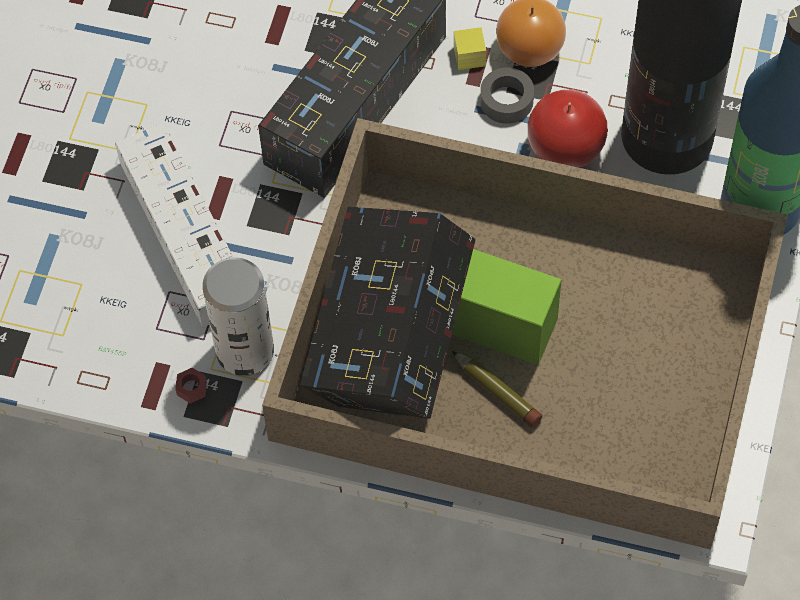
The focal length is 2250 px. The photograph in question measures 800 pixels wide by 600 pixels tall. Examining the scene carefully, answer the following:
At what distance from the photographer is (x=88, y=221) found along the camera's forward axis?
2109 millimetres

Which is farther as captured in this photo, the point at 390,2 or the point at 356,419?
the point at 390,2

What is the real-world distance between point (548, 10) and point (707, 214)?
26.4cm

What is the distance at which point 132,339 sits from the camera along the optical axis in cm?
205.1

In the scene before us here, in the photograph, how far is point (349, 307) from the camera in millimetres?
1941

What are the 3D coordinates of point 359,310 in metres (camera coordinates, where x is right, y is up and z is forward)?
(-0.035, -0.009, 1.934)

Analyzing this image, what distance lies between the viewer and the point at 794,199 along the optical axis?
203.3cm

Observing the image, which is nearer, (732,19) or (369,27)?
(732,19)

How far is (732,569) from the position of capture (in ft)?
6.36

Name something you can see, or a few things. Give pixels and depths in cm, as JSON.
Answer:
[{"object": "nut", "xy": [194, 393], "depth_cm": 201.0}, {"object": "can", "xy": [238, 316], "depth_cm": 192.4}]

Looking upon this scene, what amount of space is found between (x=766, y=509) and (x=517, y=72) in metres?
0.84

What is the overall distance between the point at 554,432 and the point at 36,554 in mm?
965

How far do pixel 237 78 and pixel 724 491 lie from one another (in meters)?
0.64

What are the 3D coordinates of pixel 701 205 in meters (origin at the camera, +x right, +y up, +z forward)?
(0.270, 0.085, 2.019)

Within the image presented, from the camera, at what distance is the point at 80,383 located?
2.03m

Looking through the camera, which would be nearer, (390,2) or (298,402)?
(298,402)

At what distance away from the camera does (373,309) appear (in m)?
1.93

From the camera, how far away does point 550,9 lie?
214.1 centimetres
